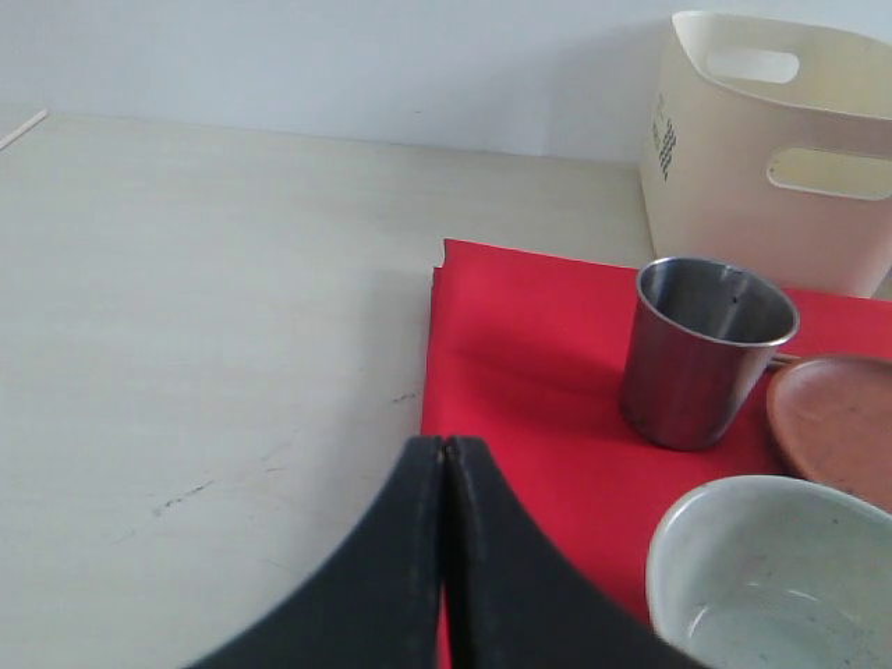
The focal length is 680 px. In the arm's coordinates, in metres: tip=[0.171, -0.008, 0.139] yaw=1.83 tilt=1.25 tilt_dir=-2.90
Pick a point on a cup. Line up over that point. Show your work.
Cup: at (704, 349)
Spot straight below the gripper: below the picture
Gap right in the picture ~ 0.125 m
Gap up in the picture ~ 0.159 m
Picture right, in the arm's axes = (cos(yaw), sin(yaw)) = (cos(1.83), sin(1.83)) = (-0.256, 0.967)
Picture up, in the arm's axes = (-sin(yaw), cos(yaw)) = (-0.967, -0.256)
Move = gap right * picture right + gap up * picture up = 0.125 * (-0.256, 0.967) + 0.159 * (-0.967, -0.256) = (-0.186, 0.080) m
Target = tip + move = (0.171, -0.008) + (-0.186, 0.080) = (-0.015, 0.072) m
Length of the move = sqrt((-0.186)**2 + 0.080**2) = 0.202 m
Already lined up (within 0.02 m)? 0.202 >= 0.02, so no
